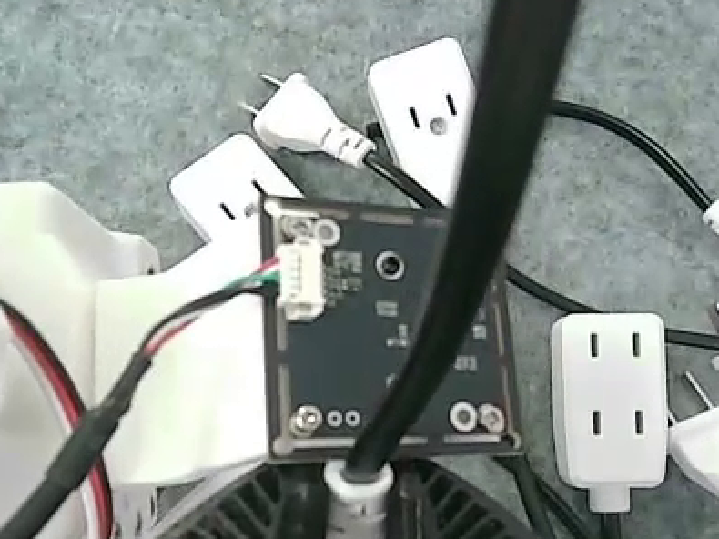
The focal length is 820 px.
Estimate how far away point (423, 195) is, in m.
0.249
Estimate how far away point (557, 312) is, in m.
0.261
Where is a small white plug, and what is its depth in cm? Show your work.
Pixel: (299, 122)
Opposite edges: (284, 148), (328, 102)
Size in pixels = sqrt((328 - 284)^2 + (148 - 102)^2) = 64 px
Actual size: about 2.0 cm
Distance from the camera = focal length * actual size / size in pixels = 820 * 2.0 / 64 = 25.6 cm
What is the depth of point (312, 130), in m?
0.254
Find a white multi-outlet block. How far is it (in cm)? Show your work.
Pixel: (610, 396)
Opposite edges: (609, 314), (609, 512)
Size in pixels = 512 - 314 = 198 px
Actual size: about 5.7 cm
Distance from the camera = focal length * actual size / size in pixels = 820 * 5.7 / 198 = 23.6 cm
